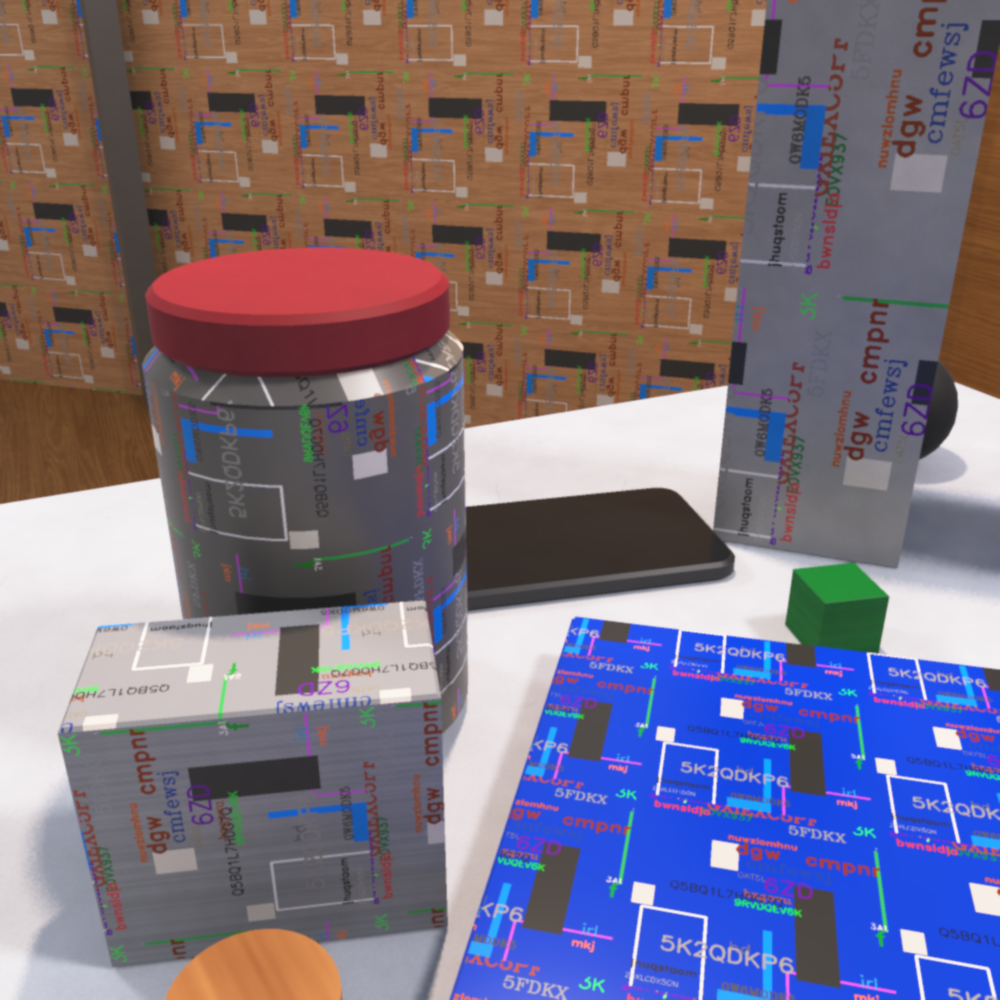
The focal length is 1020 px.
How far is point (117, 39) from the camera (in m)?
2.76
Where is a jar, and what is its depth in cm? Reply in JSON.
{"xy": [313, 438], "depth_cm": 23.8}
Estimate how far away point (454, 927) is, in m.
0.24
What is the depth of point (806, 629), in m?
0.35
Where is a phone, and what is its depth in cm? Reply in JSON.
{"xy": [588, 547], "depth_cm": 39.7}
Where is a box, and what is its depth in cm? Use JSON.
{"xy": [260, 777], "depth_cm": 21.5}
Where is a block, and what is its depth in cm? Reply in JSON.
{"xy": [836, 608], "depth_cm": 33.3}
